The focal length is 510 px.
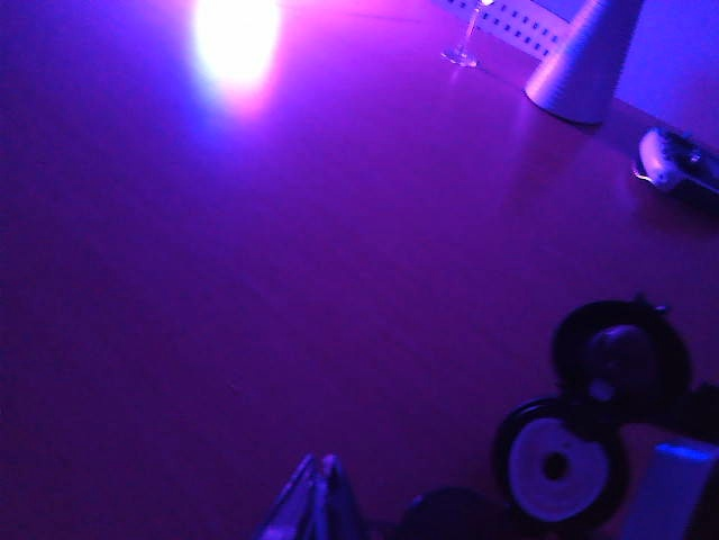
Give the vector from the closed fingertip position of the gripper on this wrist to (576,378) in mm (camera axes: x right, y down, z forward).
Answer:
(116, 17, 169)

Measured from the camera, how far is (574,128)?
0.964m

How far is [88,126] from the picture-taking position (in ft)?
2.074

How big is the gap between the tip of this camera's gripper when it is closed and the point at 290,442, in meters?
0.332

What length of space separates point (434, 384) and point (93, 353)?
0.296 m

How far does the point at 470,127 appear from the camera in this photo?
0.869 metres

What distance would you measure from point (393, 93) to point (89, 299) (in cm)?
61.9

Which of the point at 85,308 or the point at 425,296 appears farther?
the point at 425,296

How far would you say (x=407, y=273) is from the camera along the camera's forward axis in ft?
1.899

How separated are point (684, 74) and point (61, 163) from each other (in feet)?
3.764

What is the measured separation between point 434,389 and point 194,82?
58.0 cm

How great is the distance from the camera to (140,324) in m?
0.453

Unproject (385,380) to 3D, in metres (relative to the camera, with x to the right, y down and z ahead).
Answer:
(0.016, 0.101, 0.469)

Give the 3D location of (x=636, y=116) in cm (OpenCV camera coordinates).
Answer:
(56.3, -32.6, 108.1)

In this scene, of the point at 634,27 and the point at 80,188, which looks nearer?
the point at 80,188

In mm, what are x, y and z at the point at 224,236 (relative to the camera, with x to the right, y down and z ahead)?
(-157, -37, 553)

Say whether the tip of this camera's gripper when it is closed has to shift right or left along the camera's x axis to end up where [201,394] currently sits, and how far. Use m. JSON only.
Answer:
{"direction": "left", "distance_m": 0.128}

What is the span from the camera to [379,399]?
1.490ft

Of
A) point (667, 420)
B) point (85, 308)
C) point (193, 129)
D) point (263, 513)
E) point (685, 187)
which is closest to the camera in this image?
point (667, 420)

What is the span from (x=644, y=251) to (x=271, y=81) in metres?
0.619

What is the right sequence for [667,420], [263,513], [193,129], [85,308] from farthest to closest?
[193,129] → [85,308] → [263,513] → [667,420]

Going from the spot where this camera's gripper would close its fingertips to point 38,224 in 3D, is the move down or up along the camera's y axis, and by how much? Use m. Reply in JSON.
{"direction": "up", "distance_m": 0.084}

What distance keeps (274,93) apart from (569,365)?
2.193 ft

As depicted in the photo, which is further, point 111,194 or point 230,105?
point 230,105

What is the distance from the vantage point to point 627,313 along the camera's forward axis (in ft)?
0.852

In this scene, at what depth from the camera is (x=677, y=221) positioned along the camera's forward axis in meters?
0.808

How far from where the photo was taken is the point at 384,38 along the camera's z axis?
105.7cm
